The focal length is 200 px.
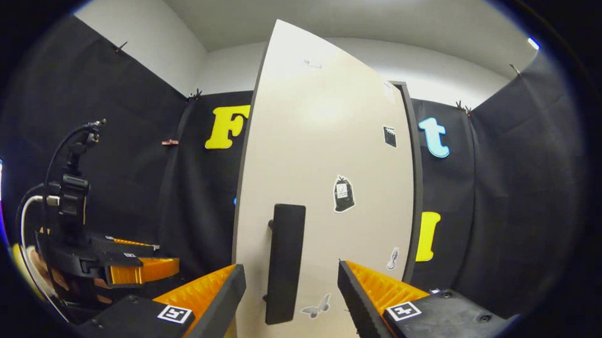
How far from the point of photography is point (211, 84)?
4.490 feet

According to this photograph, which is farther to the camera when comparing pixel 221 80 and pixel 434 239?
pixel 221 80

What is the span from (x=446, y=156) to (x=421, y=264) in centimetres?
60.9

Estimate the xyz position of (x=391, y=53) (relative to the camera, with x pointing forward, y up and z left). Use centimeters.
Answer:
(131.0, 113.0, -79.2)

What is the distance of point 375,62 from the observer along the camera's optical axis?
1274 millimetres

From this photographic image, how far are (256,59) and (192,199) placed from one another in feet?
4.476

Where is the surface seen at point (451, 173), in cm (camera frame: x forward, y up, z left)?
(79.8, -1.4, -75.9)

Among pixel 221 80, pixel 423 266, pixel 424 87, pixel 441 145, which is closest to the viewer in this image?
pixel 423 266

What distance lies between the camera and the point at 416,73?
1.179 metres

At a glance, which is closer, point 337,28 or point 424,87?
point 424,87

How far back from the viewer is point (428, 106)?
0.939 metres

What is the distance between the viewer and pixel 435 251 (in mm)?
689

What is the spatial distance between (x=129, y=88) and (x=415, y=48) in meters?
2.152

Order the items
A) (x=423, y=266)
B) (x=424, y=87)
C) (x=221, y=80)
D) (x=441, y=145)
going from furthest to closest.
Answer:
1. (x=221, y=80)
2. (x=424, y=87)
3. (x=441, y=145)
4. (x=423, y=266)

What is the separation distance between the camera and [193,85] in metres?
1.429

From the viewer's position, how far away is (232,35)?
4.697 feet

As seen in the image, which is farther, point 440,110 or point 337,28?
point 337,28

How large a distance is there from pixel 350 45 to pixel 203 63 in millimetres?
1391

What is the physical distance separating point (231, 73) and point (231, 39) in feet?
1.994

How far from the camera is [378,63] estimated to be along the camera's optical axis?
49.76 inches

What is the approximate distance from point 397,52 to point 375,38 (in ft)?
1.071

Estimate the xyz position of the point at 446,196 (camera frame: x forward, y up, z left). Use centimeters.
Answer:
(76.5, -14.1, -70.0)

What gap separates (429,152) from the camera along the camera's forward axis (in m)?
0.850
